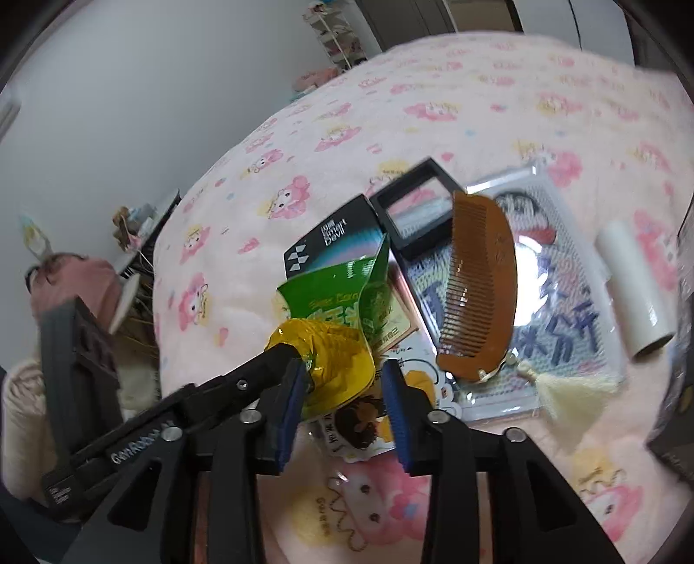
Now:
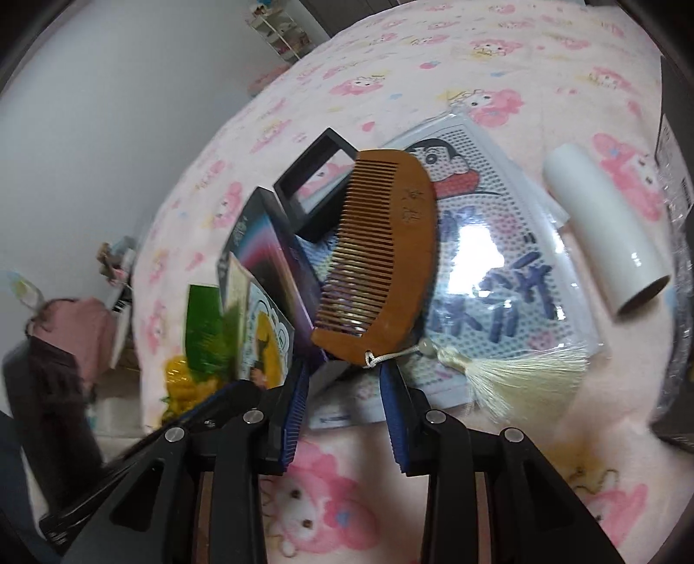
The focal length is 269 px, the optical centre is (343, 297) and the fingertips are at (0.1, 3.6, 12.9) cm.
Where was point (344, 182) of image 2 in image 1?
[446, 217]
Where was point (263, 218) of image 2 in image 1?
[373, 229]
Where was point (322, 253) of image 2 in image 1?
[416, 271]
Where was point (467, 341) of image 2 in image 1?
[536, 362]
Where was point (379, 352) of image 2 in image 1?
[488, 369]
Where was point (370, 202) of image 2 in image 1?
[472, 242]
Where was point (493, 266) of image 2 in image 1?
[559, 308]
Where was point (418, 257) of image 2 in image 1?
[508, 293]
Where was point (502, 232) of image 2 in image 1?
[568, 282]
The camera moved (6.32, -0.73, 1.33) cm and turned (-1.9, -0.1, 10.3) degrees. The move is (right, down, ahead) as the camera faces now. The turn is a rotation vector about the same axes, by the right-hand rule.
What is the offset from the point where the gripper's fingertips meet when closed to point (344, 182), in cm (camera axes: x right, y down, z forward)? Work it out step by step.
In image 1: (446, 217)
Lens distortion: too large to triangulate
Depth by eye ≈ 15.1 cm
Right of the camera ≈ 0.0 cm
Down from the camera ≈ -6.9 cm
From the fingertips = (right, down, depth) − fingertips = (0.0, -6.9, 15.1) − (0.1, 3.6, 12.9) = (-0.1, -10.5, 2.2) cm
Is that point where the fingertips would close? no
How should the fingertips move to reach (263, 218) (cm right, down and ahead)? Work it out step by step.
In image 1: (373, 229)
Lens distortion: small
Corrected for the turn = (373, 229) rotated by (1.9, 0.1, -10.3) degrees = (360, 215)
Parallax in x = 360 − 263 = 97 px
Pixels from centre = 360 − 343 = 17 px
Depth = (focal length × move right − pixels from centre × move ahead) ÷ parallax = (269 × 6.32 − 17 × 1.33) ÷ 97 = (1700.08 − 22.61) ÷ 97 = 1677.47 ÷ 97 = 17.3 cm
Right of the camera ≈ -5.5 cm
Down from the camera ≈ -5.4 cm
From the fingertips = (right, down, depth) − fingertips = (-5.5, -5.4, 17.3) − (0.1, 3.6, 12.9) = (-5.6, -9.0, 4.4) cm
Is that point where the fingertips would close? no
